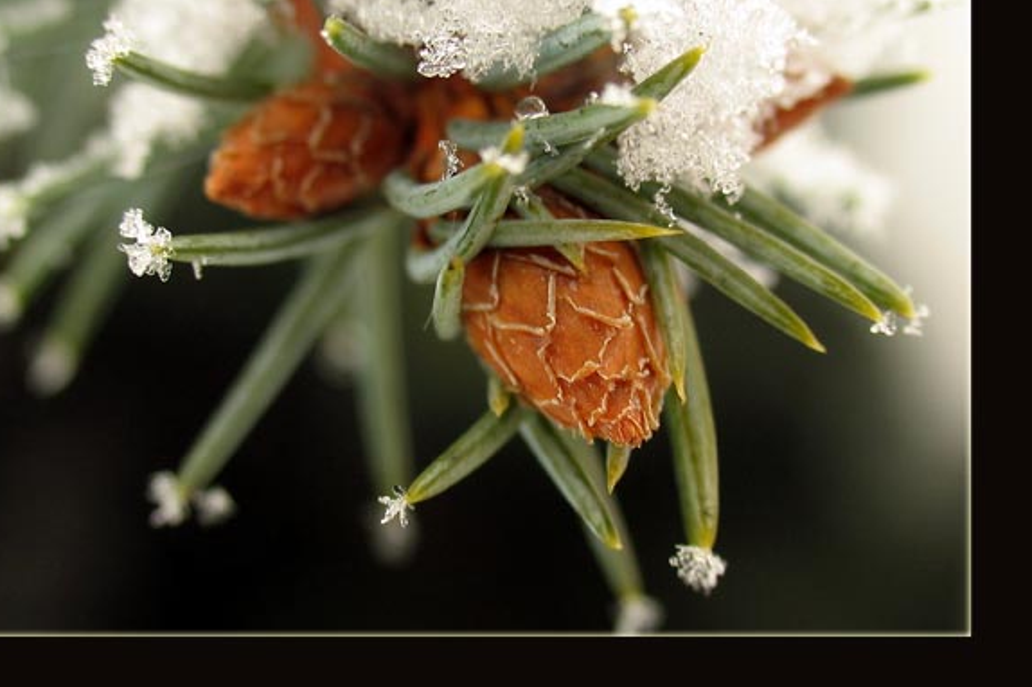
Q1. 20 millimetres of clearance, enough for the brown bud at (570, 335)? Reply YES or NO.
A1. YES

Q2. In this picture, how far from the camera is the brown bud at (570, 335)? No need to be exact. Don't use digits.
A2. Ninety millimetres

